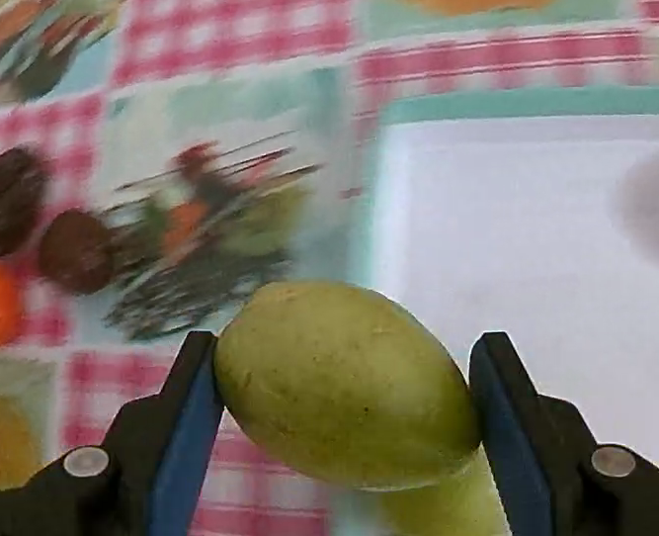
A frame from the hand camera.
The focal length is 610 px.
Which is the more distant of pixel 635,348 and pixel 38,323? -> pixel 38,323
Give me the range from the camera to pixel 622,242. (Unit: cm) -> 19.6
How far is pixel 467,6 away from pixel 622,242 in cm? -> 12.0
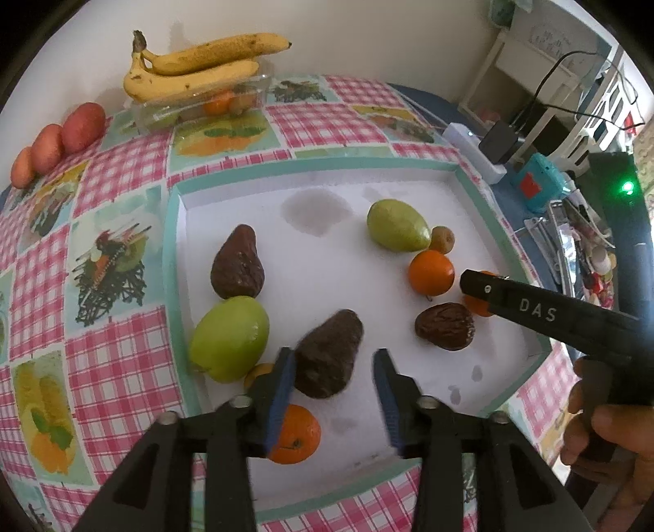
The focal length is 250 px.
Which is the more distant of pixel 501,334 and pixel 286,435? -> pixel 501,334
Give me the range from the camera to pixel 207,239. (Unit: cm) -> 17.2
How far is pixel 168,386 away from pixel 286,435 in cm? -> 8.7
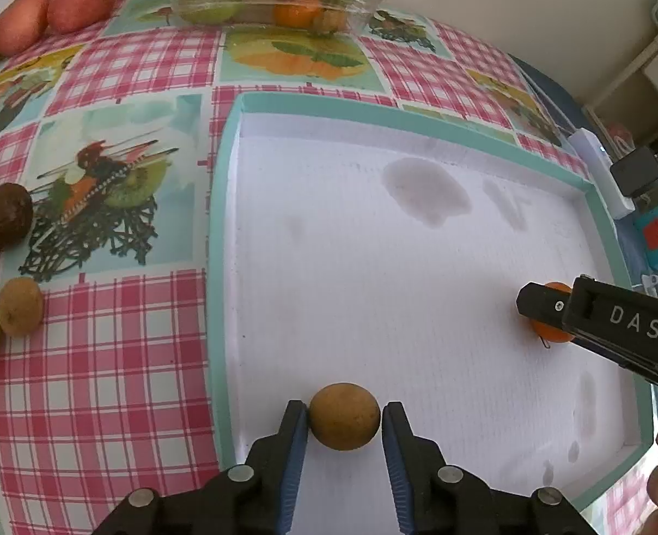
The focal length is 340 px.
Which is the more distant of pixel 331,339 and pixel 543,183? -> pixel 543,183
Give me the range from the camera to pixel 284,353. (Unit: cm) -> 13.2
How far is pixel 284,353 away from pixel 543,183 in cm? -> 24.1
